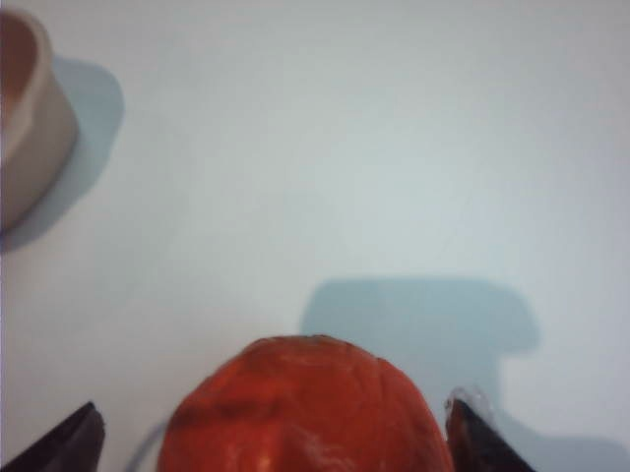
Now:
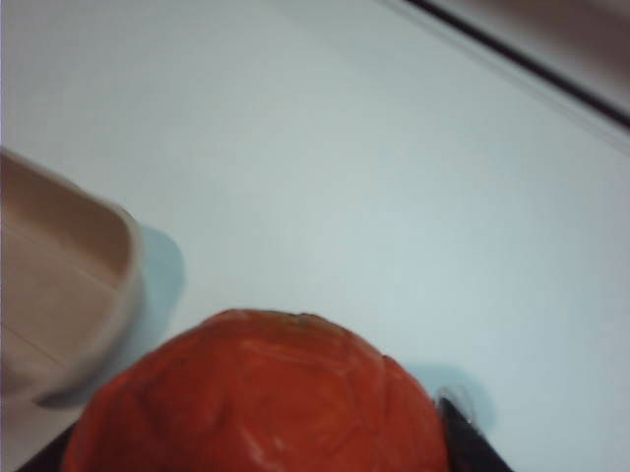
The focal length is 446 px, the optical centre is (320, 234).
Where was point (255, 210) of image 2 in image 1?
[210, 38]
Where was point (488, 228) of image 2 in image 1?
[494, 20]
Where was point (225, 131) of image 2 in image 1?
out of view
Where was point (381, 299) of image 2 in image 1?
[368, 115]
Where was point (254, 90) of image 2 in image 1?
out of view
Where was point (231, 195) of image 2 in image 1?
[180, 24]
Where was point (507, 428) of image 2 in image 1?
[527, 233]
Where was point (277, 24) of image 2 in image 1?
out of view
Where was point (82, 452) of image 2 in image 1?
on the gripper
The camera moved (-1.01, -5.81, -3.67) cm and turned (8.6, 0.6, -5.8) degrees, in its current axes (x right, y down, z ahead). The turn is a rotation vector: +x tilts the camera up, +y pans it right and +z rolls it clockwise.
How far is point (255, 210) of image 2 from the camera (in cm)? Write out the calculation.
Same point in image 1: (210, 38)
Lens distortion: small
Corrected for the turn = (210, 38) rotated by (-8.6, -0.6, 5.8) degrees = (227, 103)
Disparity in y = 103 - 210 = -107 px
Pixels from centre = 103 - 234 = -131 px
Depth = (focal length * move down - pixels from centre * move ahead) / disparity = (446 * (-5.81) - (-131) * (-3.67)) / (-107) = (-2591.26 - 480.77) / (-107) = -3072.03 / (-107) = 28.7 cm
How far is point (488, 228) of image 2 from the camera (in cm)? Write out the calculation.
Same point in image 1: (494, 20)
Lens distortion: small
Corrected for the turn = (494, 20) rotated by (-8.6, -0.6, 5.8) degrees = (496, 115)
Disparity in y = 115 - 228 = -113 px
Pixels from centre = 115 - 234 = -119 px
Depth = (focal length * move down - pixels from centre * move ahead) / disparity = (446 * (-5.81) - (-119) * (-3.67)) / (-113) = (-2591.26 - 436.73) / (-113) = -3027.99 / (-113) = 26.8 cm
